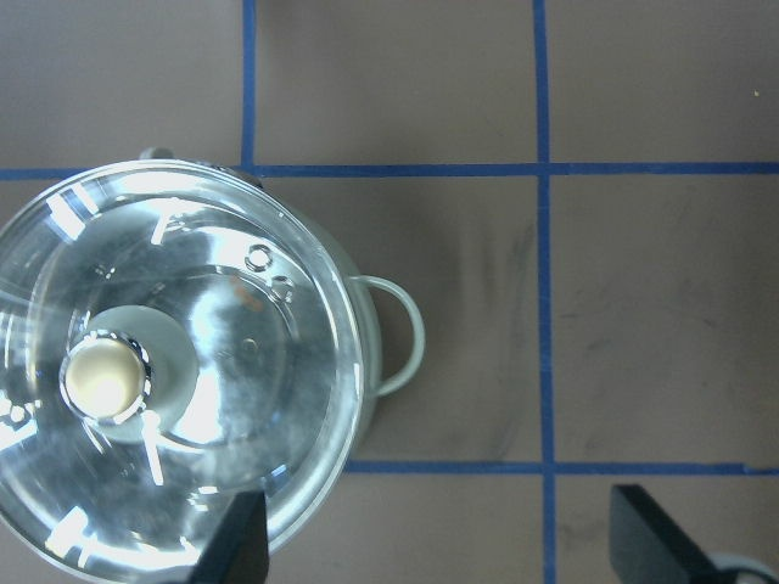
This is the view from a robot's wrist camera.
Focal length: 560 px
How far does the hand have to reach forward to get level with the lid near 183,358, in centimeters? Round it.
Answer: Roughly 13 cm.
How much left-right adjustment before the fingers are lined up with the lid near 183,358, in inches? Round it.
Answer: 5 in to the left, more or less.
